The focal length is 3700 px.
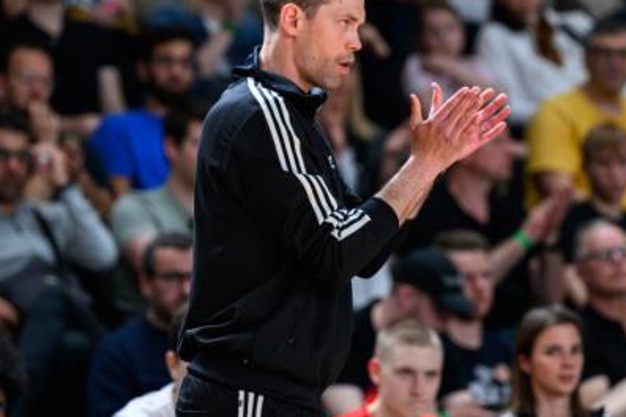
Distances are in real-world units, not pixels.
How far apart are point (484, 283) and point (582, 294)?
133 centimetres

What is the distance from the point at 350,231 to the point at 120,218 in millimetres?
8986

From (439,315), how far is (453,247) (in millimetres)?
708

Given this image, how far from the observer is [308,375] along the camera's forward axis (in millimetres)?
7674

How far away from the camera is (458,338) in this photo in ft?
49.4

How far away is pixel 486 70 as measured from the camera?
19.9 m

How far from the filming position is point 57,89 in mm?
18369

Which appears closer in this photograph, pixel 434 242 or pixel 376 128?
pixel 434 242

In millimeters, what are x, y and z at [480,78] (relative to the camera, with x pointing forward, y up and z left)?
(19392, 681, -875)

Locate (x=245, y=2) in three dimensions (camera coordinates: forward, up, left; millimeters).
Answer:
(20353, 1131, 373)

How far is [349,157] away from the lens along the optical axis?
18.1 m

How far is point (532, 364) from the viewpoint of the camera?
43.1 ft

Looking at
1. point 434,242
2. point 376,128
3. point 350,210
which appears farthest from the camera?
point 376,128

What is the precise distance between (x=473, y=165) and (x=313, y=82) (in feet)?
31.6

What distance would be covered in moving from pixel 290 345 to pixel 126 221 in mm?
8843

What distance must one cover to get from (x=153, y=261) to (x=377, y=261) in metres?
6.65

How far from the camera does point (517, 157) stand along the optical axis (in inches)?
747

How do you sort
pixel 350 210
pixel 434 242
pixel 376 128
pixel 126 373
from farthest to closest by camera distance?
pixel 376 128 > pixel 434 242 > pixel 126 373 > pixel 350 210

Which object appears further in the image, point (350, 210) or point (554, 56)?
point (554, 56)

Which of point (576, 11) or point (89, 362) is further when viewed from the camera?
point (576, 11)

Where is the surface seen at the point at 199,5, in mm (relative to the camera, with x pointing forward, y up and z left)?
(19666, 1076, 603)

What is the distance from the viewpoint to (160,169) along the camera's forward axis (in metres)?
17.7

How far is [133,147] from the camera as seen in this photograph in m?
17.5
